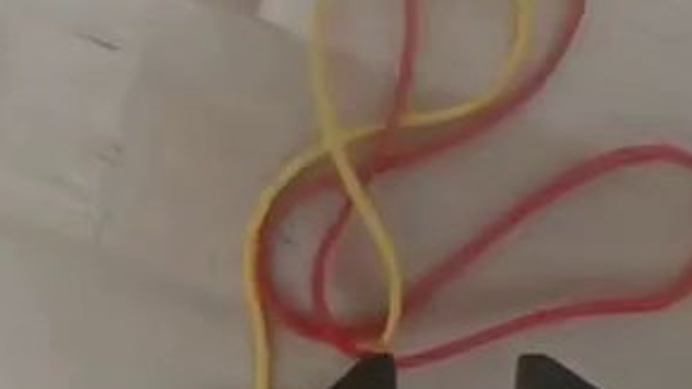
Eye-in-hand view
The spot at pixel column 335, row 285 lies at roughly 13.3cm from the camera.
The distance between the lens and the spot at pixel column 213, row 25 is 12.4cm.
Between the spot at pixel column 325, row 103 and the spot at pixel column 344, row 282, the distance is 3.1cm.
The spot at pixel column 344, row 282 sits 13.2cm from the camera.
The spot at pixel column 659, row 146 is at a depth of 11.9cm.
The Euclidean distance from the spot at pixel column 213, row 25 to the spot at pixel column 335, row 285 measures 4.7cm.
